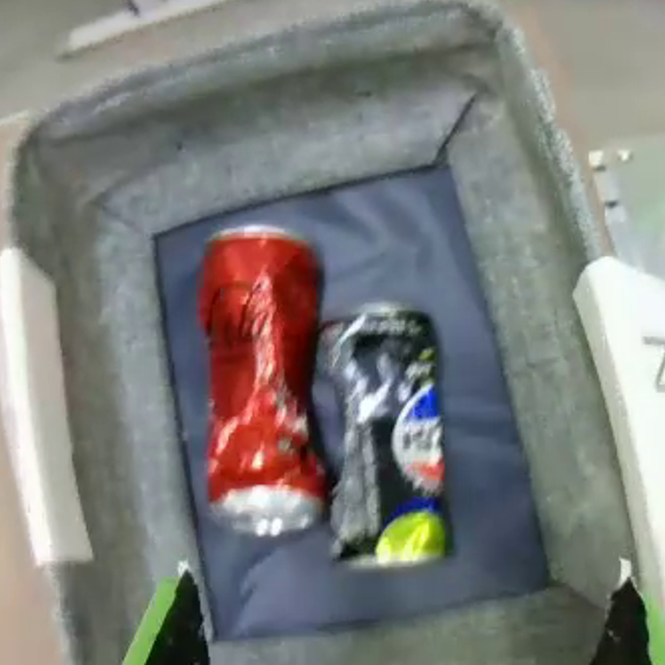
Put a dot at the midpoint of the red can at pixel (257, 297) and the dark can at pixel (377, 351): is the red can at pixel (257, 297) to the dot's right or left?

left

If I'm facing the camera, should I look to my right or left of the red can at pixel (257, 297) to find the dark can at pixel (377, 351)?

left

